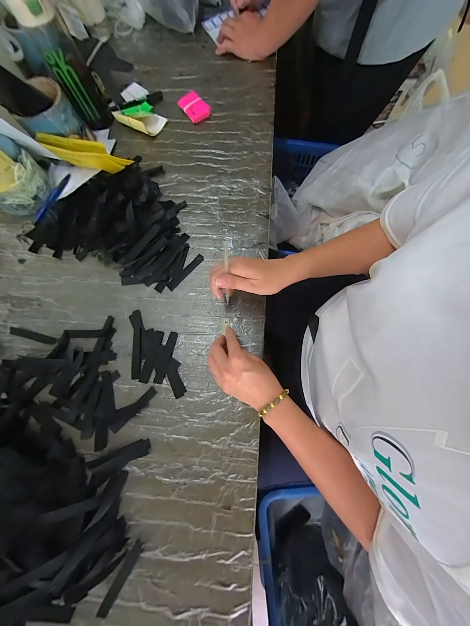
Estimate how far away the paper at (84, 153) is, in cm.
46.2
